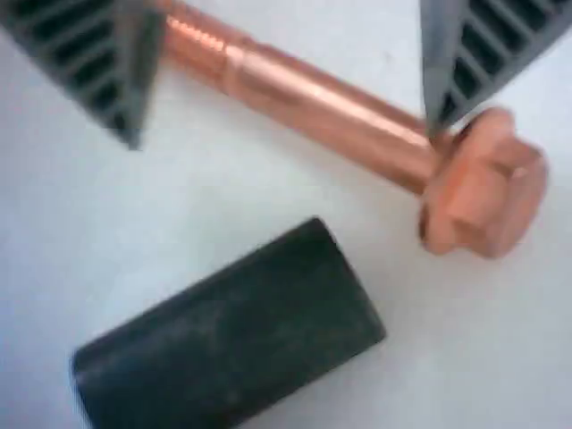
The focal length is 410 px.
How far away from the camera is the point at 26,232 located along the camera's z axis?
0.444 ft

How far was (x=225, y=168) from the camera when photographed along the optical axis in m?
0.13

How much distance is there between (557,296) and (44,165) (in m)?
0.18

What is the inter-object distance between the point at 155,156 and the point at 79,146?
0.02 metres

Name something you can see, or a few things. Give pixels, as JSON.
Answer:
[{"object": "copper bolt", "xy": [340, 112]}, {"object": "loose black sleeve", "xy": [223, 331]}]

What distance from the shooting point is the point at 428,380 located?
166 millimetres

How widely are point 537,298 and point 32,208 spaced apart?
0.18m

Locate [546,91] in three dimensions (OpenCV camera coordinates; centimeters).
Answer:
(8.1, -3.5, 12.2)

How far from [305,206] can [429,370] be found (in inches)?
3.48

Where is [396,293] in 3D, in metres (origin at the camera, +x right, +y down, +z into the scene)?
(0.044, 0.031, 0.149)

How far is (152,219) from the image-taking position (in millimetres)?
135

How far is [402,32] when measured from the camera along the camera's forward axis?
11.8 centimetres

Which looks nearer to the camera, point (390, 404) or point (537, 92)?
point (537, 92)

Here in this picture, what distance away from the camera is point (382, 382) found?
16.6cm

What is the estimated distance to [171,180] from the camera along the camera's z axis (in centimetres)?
12.9

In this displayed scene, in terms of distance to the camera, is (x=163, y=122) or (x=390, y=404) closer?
(x=163, y=122)

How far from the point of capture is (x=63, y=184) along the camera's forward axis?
0.423 feet
